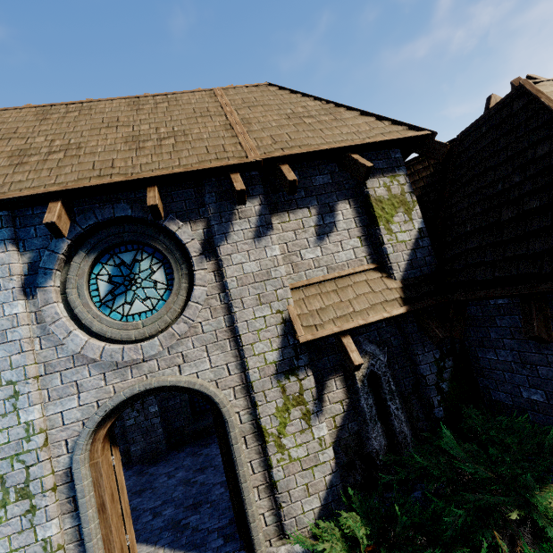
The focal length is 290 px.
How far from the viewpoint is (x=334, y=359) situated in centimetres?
495

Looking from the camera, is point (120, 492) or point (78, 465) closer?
point (78, 465)

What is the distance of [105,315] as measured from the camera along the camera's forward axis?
15.1ft

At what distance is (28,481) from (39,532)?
64 cm

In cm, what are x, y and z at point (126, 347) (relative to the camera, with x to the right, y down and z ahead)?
(-226, 107, 432)

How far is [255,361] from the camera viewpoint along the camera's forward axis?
4.53 meters

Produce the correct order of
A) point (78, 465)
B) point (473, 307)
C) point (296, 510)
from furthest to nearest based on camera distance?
point (473, 307) > point (296, 510) > point (78, 465)

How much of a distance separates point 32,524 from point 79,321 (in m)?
2.64

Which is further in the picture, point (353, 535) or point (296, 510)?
point (296, 510)

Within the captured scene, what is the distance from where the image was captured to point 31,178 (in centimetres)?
439

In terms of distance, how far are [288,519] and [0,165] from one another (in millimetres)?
7119

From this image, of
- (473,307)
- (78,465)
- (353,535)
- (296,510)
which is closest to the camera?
(353,535)

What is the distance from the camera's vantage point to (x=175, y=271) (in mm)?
4782

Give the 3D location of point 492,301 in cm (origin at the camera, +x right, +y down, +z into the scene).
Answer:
(350, 40, 461)

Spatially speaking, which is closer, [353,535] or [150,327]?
[353,535]

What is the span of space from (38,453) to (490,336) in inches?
276

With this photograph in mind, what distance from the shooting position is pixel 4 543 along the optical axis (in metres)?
3.68

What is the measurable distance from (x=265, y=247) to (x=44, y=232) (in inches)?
135

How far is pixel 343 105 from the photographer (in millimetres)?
6223

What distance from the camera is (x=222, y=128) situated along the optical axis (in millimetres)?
5561

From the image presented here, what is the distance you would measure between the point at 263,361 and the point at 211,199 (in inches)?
110

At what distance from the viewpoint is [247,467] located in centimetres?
436

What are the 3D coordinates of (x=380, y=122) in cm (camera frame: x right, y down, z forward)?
(208, -308, 569)
